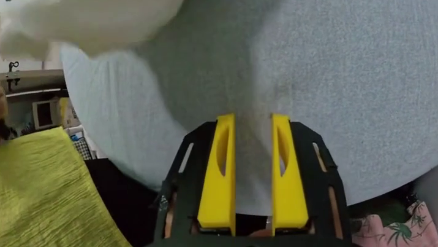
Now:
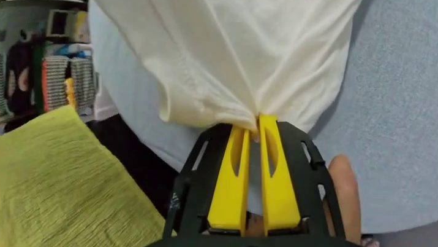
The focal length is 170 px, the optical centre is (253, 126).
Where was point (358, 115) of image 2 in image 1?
[331, 64]
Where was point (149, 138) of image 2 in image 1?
[150, 180]
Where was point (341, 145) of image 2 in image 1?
[330, 101]
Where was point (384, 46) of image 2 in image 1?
out of view
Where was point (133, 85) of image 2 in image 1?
[122, 135]
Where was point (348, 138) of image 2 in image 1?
[333, 90]
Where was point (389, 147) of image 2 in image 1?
[378, 80]
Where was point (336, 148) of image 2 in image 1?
[327, 105]
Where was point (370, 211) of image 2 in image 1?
[396, 156]
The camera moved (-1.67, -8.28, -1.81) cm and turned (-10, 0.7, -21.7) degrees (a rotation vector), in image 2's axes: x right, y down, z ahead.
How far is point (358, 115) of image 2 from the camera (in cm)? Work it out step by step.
Same point in image 1: (331, 64)
Lens distortion: too large to triangulate
Depth by eye: about 29.9 cm
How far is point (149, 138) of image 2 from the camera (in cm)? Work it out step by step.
Same point in image 1: (150, 180)
Lens distortion: too large to triangulate
Depth by eye: about 49.5 cm
